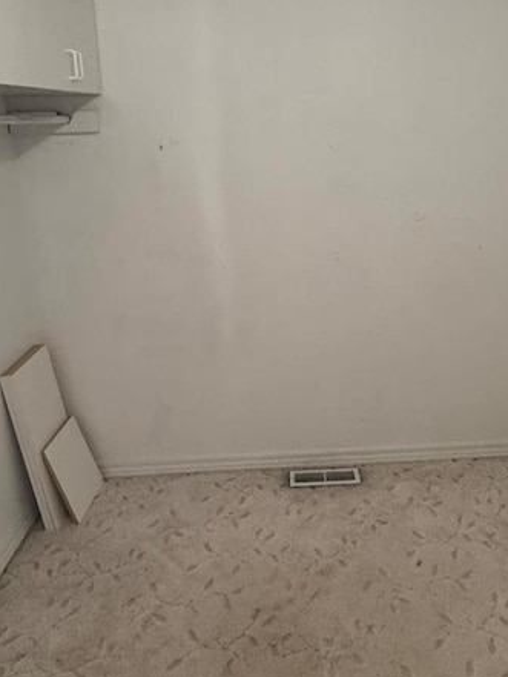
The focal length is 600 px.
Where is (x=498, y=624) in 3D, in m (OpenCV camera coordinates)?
(0.85, 0.98, 2.07)

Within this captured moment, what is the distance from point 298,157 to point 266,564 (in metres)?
1.71

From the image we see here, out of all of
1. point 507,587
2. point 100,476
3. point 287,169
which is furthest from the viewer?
point 100,476

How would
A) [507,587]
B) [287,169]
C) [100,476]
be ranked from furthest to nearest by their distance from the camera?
[100,476], [287,169], [507,587]

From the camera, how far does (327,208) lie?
8.78 ft

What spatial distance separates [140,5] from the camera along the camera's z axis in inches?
95.8

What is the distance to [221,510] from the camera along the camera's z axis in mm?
2844

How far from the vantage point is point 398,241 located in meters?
2.70

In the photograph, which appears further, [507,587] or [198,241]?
[198,241]

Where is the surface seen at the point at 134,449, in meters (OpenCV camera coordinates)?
(-0.57, 0.53, 3.14)

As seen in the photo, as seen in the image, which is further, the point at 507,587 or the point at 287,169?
the point at 287,169

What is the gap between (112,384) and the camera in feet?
9.92

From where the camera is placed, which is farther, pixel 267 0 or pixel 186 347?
pixel 186 347

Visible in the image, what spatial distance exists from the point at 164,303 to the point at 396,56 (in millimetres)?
1527

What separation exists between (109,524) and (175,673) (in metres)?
0.89

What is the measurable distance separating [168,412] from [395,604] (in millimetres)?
1395

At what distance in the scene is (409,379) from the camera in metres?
2.94

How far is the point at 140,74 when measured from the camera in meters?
2.53

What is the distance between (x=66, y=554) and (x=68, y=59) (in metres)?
1.94

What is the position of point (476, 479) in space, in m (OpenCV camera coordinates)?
(1.09, 0.68, 2.86)

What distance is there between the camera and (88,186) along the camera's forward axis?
2.70m

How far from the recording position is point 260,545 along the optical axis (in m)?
2.59

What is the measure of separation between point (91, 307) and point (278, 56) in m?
1.42
